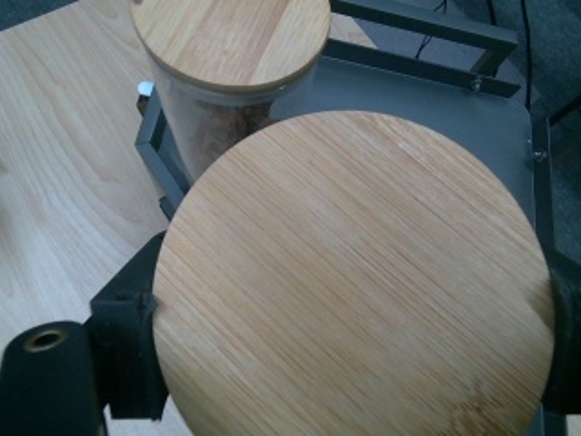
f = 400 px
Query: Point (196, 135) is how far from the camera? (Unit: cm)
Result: approximately 16.2 cm
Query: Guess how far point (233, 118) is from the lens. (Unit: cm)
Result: approximately 14.3 cm
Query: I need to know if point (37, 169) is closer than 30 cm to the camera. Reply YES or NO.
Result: NO
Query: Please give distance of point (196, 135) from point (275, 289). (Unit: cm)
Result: approximately 10.8 cm
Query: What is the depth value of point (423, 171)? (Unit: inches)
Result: approximately 2.9 in
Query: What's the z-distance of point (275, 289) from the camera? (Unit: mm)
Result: approximately 72 mm
